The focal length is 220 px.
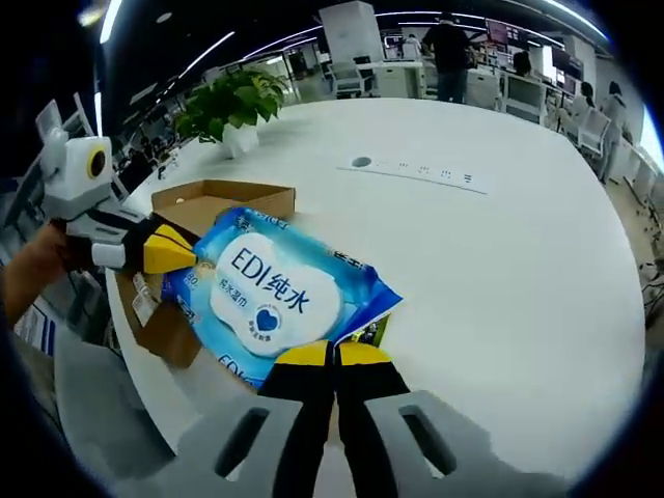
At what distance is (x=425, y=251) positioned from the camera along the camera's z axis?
0.252 metres

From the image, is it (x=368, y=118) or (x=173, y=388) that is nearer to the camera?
(x=173, y=388)

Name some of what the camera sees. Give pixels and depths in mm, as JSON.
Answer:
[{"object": "potted plant", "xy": [237, 104], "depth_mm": 493}]

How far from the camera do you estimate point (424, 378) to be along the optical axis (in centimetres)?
16.2

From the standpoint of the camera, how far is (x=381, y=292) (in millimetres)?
128

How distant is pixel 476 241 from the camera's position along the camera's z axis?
0.242 m

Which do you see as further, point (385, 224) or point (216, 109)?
point (216, 109)

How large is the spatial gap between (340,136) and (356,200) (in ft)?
0.973

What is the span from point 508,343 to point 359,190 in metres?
0.314

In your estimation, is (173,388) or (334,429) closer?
(334,429)

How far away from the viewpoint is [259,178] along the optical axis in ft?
1.570

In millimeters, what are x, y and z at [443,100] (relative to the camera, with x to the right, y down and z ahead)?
(1292, -1697, 1895)

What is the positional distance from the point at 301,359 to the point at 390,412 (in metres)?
0.047

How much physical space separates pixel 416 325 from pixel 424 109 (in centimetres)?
71.2

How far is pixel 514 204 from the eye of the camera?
261 millimetres

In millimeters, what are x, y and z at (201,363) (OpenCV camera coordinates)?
(-168, 152, 213)

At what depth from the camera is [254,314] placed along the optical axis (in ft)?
0.452

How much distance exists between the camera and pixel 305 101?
4136mm
